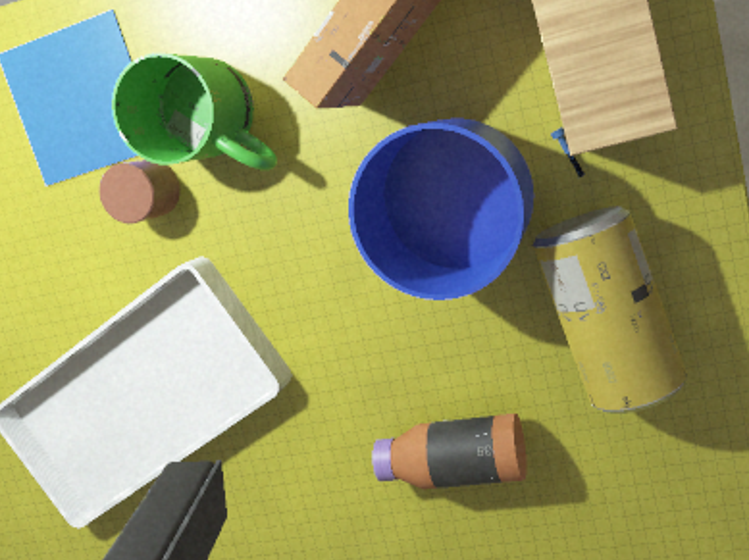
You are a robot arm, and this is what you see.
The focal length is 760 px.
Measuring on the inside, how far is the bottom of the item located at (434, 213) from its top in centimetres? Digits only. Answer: 7.2
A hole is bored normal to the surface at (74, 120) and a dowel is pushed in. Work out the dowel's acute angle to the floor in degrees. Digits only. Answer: 90
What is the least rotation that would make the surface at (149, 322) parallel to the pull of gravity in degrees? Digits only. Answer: 90
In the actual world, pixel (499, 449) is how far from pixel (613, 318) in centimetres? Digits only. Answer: 12.8
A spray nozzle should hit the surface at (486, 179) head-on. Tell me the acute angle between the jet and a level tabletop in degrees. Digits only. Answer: 90
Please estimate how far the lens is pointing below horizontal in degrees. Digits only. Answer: 68
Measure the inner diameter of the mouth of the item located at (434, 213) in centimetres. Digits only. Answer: 10.3
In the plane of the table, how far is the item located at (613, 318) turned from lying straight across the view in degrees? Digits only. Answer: 68
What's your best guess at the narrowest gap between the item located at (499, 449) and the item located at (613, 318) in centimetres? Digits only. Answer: 5.6
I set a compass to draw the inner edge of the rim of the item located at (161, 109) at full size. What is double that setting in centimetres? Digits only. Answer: 6.9
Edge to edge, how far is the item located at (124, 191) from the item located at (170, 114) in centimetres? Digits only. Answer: 1.9
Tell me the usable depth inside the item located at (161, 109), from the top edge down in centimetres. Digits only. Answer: 5.8
